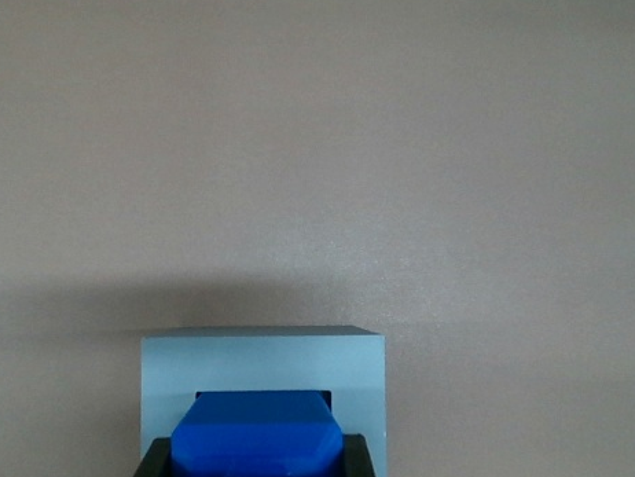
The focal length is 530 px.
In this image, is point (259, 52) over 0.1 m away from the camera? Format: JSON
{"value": true}
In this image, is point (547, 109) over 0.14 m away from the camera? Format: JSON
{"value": true}
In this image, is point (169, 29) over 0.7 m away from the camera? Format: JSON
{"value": false}
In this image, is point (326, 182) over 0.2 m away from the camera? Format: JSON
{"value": true}
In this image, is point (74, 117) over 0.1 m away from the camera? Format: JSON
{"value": true}
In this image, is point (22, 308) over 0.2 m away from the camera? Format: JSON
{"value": true}
